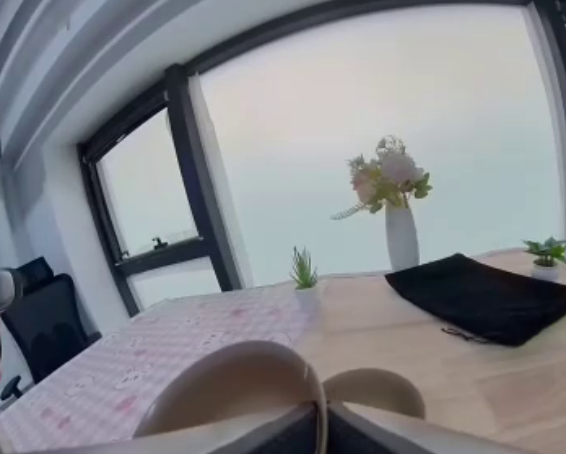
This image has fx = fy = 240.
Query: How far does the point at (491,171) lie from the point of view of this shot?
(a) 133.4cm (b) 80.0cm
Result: b
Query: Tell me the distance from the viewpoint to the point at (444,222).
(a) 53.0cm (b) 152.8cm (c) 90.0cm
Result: c
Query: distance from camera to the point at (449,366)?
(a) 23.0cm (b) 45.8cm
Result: a
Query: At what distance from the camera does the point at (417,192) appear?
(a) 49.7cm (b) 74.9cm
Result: a
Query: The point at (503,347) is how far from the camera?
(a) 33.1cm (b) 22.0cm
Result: b
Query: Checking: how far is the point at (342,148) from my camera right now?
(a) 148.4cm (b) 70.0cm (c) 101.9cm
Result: c
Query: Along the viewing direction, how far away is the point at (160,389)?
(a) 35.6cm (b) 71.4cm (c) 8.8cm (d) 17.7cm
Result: a
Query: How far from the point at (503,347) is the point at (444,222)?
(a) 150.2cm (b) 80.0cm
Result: b
